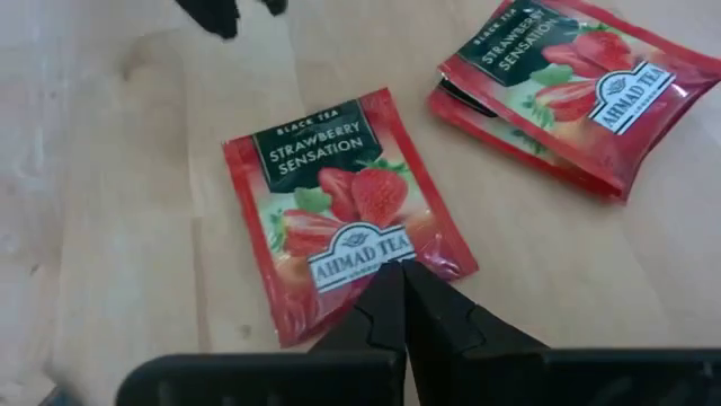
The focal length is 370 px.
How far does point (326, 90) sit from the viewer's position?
147 mm

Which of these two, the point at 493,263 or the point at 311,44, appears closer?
the point at 493,263

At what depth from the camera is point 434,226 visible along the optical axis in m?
0.12

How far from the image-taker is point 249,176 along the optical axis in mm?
130

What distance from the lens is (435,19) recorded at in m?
0.16

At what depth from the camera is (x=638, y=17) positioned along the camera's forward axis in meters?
0.15

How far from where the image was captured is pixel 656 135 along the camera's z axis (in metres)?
0.12

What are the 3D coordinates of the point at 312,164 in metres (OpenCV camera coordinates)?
(-0.018, -0.015, 0.129)

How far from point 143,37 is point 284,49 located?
0.223 feet

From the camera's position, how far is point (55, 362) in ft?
0.37

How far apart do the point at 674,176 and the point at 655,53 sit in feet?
0.15

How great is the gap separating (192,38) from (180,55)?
1.1 centimetres

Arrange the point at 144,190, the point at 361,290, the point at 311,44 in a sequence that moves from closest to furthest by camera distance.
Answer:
the point at 361,290
the point at 144,190
the point at 311,44

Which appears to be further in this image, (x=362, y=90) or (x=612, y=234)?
(x=362, y=90)

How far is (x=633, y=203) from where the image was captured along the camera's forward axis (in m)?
0.12

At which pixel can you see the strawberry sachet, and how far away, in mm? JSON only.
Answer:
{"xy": [343, 214], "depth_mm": 120}

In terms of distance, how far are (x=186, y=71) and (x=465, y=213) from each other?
130 mm

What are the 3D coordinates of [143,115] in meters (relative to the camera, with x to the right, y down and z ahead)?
(-0.090, -0.037, 0.148)
